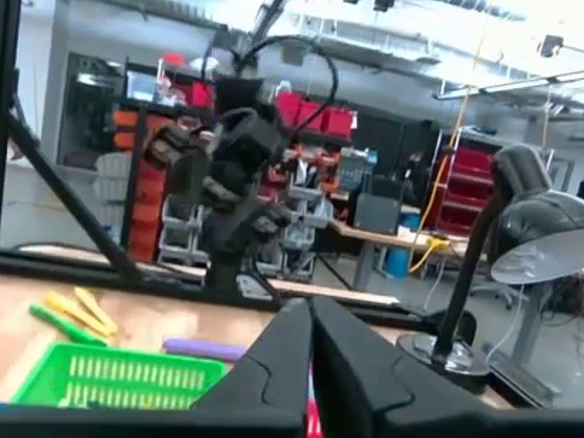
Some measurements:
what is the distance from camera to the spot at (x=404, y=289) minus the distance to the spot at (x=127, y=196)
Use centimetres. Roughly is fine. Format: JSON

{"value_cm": 131}

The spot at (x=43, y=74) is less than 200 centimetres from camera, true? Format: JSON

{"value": false}

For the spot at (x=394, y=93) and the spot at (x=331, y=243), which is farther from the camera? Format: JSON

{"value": "spot at (x=394, y=93)"}

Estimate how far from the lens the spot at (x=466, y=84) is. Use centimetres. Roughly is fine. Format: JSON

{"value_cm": 479}

